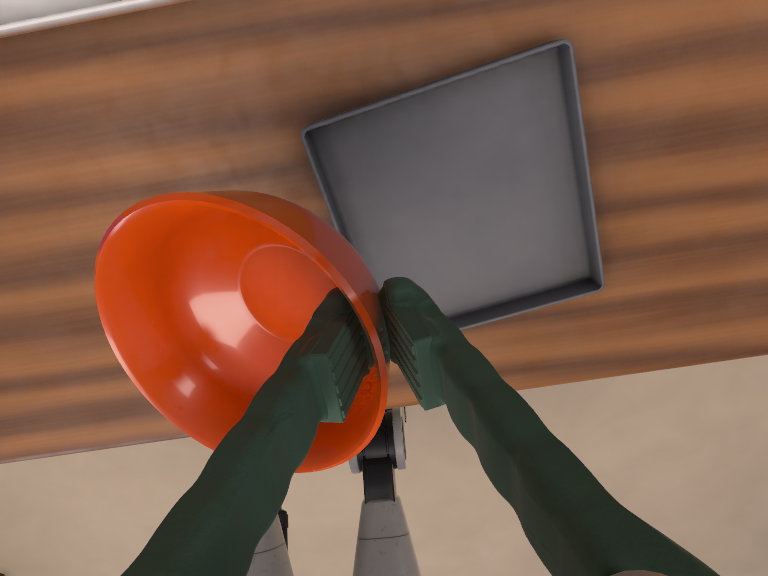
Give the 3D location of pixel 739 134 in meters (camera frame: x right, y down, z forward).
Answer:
(0.254, -0.110, 0.338)

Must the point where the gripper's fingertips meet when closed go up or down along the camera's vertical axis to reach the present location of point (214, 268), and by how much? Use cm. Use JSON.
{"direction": "up", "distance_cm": 2.0}

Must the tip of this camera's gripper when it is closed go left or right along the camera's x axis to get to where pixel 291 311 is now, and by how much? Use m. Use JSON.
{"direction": "left", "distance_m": 0.039}

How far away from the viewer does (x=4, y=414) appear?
1.418 feet

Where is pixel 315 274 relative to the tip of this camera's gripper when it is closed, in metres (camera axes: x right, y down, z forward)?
(-0.026, -0.017, 0.022)

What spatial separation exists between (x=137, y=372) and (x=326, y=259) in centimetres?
11.3

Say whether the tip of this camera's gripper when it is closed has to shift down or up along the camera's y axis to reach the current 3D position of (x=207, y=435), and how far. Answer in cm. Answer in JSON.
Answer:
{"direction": "down", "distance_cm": 5.2}

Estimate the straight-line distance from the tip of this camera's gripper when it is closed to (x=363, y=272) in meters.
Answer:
0.024

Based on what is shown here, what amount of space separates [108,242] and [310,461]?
11.1 cm

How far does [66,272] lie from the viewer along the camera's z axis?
14.78 inches

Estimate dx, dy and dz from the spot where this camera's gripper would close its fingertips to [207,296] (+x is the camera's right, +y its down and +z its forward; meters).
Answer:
(-0.077, -0.008, 0.038)

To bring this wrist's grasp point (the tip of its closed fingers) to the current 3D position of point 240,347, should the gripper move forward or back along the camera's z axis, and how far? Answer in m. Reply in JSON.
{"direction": "forward", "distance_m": 0.047}

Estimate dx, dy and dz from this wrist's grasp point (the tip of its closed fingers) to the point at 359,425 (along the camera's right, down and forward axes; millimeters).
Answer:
(-7, 40, 2)

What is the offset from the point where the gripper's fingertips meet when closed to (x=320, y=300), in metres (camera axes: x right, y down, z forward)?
(-0.025, -0.006, 0.027)

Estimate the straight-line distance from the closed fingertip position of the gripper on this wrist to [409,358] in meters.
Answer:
0.037

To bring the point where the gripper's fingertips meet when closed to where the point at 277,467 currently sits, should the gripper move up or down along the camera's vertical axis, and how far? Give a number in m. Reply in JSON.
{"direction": "down", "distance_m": 0.032}

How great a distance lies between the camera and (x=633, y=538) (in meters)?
0.073

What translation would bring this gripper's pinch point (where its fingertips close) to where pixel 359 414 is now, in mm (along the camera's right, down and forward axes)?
(-7, 38, 8)

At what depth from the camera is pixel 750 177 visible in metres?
0.351
